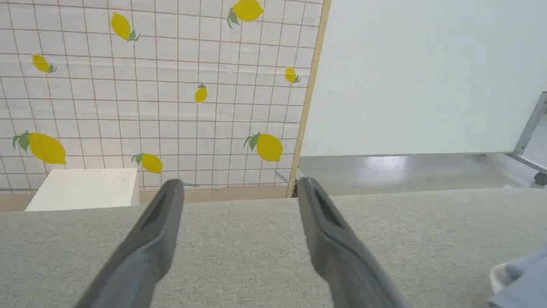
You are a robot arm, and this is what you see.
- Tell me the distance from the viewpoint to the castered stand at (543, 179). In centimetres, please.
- 138.5 centimetres, roughly.
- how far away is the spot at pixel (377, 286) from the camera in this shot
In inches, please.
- 2.9 inches, roughly.
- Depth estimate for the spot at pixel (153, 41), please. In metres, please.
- 0.671 metres.
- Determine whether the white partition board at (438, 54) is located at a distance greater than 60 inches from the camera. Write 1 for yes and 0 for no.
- 0
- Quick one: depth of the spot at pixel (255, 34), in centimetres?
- Close to 74.1 centimetres.
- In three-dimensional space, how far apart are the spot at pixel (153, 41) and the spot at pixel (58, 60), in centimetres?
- It's about 22.0 centimetres.
